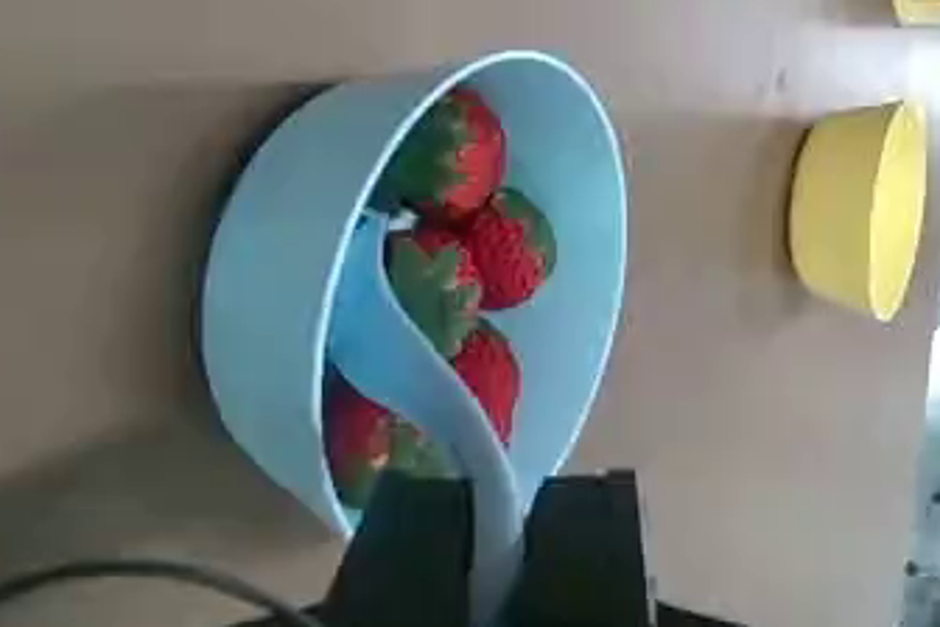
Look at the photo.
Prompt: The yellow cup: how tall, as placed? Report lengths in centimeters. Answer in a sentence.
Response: In this pose, the height of the yellow cup is 4.7 centimeters.

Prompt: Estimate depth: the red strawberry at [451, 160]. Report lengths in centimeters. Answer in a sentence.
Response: The range from the camera to the red strawberry at [451, 160] is 24.8 centimeters.

